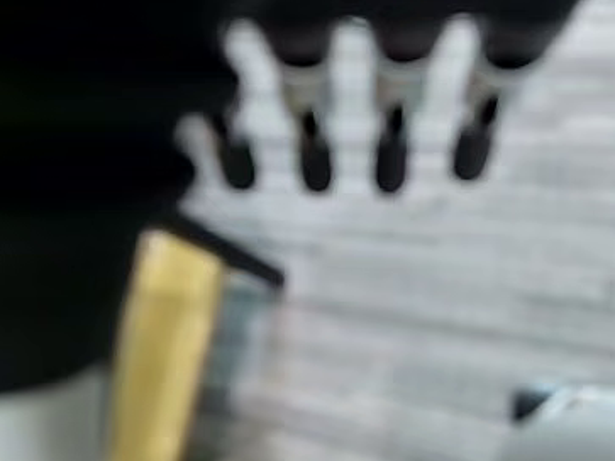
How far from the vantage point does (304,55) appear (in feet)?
0.39

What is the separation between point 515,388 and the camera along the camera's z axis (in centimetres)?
51.9

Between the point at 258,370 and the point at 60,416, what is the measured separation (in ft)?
1.88

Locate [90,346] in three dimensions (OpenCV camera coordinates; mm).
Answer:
(-33, 18, 86)

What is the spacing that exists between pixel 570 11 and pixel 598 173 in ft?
1.74

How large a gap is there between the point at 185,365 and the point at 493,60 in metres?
0.51

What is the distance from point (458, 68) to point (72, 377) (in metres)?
0.66

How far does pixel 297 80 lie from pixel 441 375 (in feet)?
1.62

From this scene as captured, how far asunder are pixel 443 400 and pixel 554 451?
390 millimetres

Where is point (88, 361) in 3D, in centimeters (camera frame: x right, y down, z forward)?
(-3.4, 2.1, 8.8)

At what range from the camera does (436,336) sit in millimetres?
571

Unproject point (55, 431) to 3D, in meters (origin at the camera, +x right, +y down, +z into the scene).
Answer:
(-0.042, 0.034, 0.092)

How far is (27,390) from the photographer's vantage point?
0.279ft

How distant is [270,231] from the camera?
2.307 ft

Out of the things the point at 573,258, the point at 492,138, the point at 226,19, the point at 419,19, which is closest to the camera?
the point at 226,19

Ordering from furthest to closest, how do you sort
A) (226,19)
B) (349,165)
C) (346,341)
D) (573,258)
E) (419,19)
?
(349,165) > (346,341) > (573,258) > (419,19) > (226,19)

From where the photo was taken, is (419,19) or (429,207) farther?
(429,207)

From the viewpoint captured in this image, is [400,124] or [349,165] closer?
[400,124]

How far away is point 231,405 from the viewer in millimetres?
647

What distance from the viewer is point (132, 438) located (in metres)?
0.56

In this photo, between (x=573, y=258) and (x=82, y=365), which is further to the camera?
(x=573, y=258)

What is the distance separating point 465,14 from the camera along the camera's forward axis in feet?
0.30

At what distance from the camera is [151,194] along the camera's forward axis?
0.07 m
